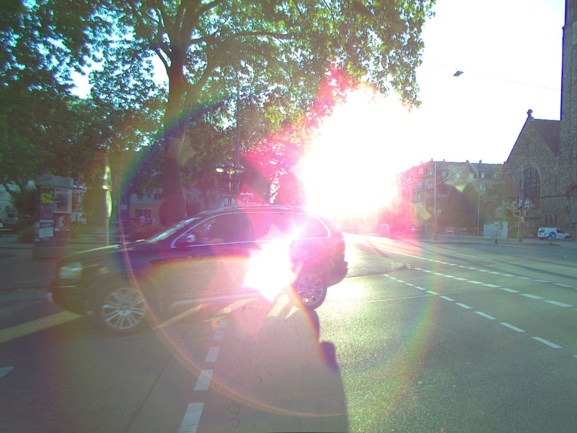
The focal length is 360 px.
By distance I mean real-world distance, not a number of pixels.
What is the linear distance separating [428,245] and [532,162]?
1933 inches

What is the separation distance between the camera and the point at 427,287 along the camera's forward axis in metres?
8.35

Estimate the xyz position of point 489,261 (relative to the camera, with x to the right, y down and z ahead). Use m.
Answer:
(8.68, 1.85, 14.85)

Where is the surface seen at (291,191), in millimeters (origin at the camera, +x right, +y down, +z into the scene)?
(576, -3518, 52184)

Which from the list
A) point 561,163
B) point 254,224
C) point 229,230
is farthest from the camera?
point 561,163

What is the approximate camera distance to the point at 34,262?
38.5 feet

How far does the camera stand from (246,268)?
560 cm

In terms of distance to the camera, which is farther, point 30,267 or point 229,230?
point 30,267

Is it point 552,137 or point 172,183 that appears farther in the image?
point 552,137

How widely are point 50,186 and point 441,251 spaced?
1879cm

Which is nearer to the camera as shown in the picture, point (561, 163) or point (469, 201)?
point (561, 163)

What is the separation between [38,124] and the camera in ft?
52.2

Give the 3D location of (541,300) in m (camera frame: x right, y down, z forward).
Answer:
(5.05, 1.61, 6.81)

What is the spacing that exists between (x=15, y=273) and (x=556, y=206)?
67.4 metres

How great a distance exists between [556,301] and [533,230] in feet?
207

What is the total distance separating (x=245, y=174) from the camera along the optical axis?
5128 cm

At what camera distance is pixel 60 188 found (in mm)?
12855

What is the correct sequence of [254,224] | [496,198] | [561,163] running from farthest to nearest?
[496,198], [561,163], [254,224]

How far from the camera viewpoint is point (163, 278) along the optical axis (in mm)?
5367

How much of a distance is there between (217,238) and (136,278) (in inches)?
48.8

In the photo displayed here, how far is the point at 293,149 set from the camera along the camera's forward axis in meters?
58.1

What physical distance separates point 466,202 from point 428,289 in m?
72.8

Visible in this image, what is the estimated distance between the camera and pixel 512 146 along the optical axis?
65.2 m
